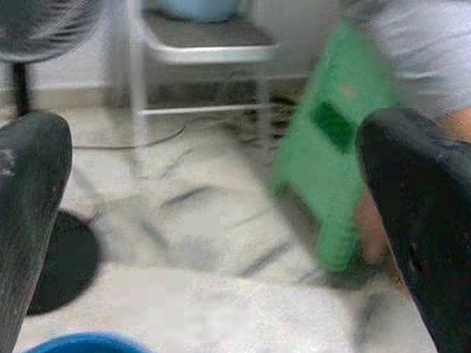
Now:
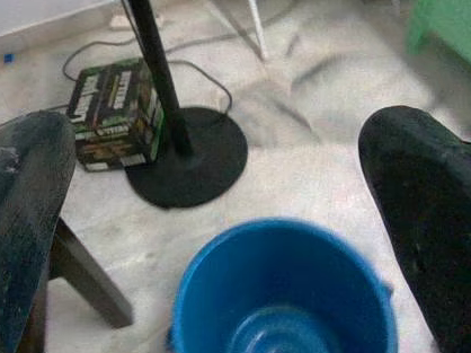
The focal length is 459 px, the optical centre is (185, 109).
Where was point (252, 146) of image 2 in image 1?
[108, 259]
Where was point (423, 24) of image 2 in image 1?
[283, 172]
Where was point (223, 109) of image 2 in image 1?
[87, 218]
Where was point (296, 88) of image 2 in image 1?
[165, 210]
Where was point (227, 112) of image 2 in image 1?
[90, 221]
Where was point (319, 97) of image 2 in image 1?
[184, 222]
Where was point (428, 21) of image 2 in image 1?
[287, 171]
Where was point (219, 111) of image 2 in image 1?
[82, 218]
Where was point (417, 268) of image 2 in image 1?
on the gripper
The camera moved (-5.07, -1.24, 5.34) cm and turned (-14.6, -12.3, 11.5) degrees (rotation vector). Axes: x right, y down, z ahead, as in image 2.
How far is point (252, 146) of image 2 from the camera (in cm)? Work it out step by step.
Same point in image 1: (108, 259)
Lens distortion: small
With the camera's turn undone = (108, 259) rotated by (14.6, 12.3, -11.5) degrees = (227, 139)
Shift in x = 227 - 252 = -25 px
Pixels from centre = 227 - 185 = 42 px
Depth = (focal length × move right - pixels from centre × move ahead) / shift = (459 × (-5.07) - 42 × 5.34) / (-25) = (-2327.13 - 224.28) / (-25) = -2551.41 / (-25) = 102.1 cm
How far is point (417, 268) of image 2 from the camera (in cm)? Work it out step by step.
Same point in image 1: it moves with the camera, so can't triangulate
Estimated depth ≈ 8.0 cm
